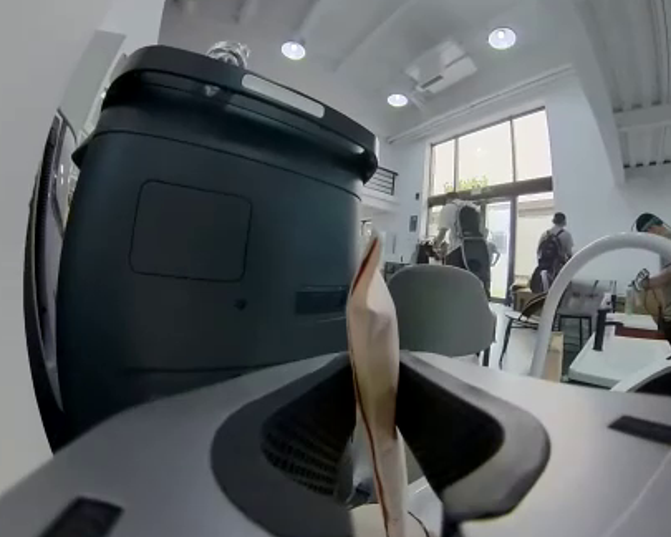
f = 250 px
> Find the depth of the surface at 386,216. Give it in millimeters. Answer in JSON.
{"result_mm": 6907}
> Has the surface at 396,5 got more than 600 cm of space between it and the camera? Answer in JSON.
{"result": false}
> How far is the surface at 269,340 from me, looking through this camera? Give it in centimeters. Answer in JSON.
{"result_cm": 39}
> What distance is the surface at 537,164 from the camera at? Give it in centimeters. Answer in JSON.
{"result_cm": 366}
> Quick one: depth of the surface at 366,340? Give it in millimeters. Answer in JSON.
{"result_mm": 89}
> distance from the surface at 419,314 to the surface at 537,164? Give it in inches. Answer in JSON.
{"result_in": 204}
